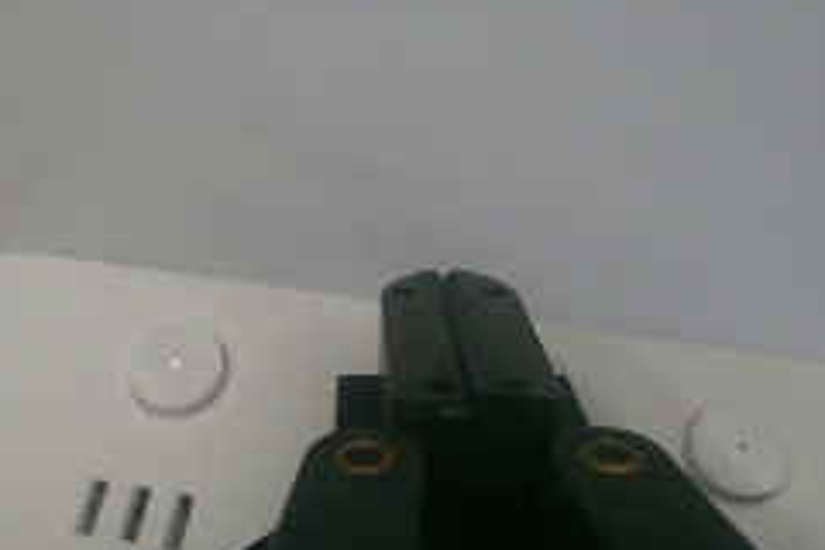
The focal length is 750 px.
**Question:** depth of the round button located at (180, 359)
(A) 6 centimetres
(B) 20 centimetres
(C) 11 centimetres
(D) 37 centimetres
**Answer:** C

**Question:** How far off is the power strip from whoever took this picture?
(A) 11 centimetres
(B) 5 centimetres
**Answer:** A

